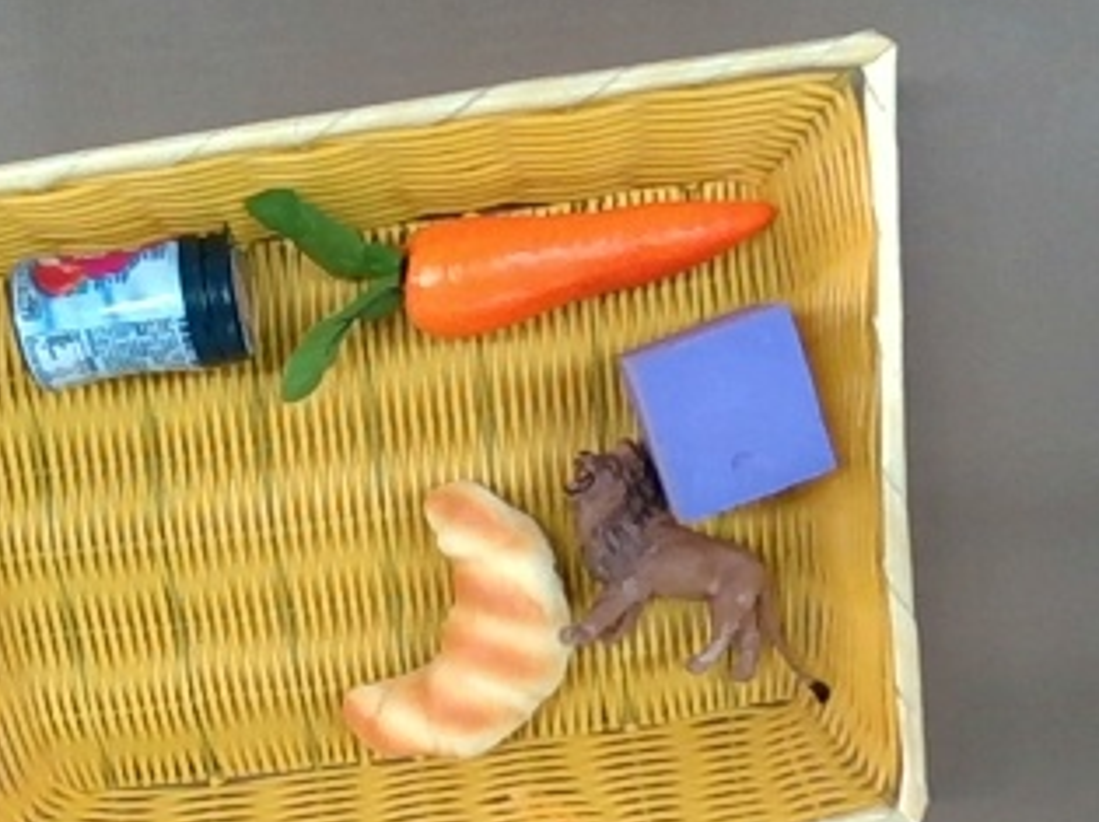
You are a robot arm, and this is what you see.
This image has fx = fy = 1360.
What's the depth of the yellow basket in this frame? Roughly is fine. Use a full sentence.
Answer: The yellow basket sits 0.55 m from the camera.
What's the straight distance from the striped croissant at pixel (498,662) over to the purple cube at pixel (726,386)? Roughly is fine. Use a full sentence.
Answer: A string stretched from the striped croissant at pixel (498,662) to the purple cube at pixel (726,386) would measure 0.14 m.
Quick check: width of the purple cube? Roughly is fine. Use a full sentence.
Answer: The real width of the purple cube is roughly 0.06 m.
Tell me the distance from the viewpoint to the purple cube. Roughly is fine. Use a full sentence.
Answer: From where the picture was taken, the purple cube is about 0.48 m away.
